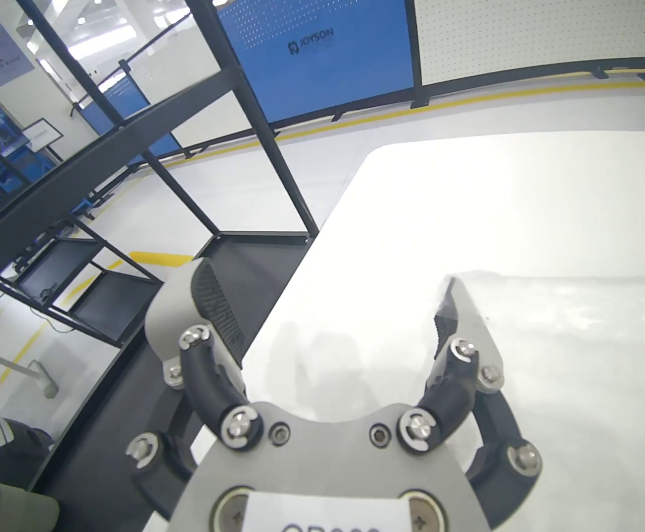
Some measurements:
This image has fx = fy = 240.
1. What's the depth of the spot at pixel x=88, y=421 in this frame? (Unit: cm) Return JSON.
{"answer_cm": 42.4}
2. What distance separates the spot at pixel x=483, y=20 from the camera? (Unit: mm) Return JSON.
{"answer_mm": 1337}
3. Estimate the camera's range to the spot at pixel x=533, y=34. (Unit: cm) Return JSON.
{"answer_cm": 129.3}
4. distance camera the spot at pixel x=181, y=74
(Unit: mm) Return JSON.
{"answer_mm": 2013}
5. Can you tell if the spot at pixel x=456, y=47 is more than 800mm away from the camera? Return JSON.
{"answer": true}
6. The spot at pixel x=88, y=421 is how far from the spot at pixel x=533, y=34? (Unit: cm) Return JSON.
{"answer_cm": 260.8}
